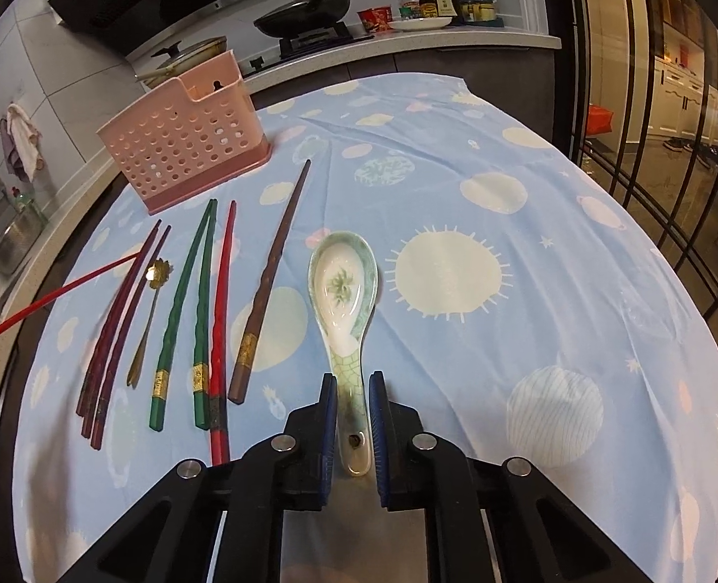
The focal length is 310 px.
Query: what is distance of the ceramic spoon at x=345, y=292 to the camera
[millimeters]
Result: Roughly 163 mm.
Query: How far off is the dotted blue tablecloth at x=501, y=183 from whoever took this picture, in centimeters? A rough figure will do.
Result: Roughly 21 cm.
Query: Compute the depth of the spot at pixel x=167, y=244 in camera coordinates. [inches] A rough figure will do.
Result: Roughly 10 in.
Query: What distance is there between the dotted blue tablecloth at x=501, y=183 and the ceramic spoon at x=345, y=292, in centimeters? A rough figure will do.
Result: Roughly 15 cm.
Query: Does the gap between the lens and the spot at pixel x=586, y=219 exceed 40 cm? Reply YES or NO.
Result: NO.
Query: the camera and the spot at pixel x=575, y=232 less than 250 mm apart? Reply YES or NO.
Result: YES.
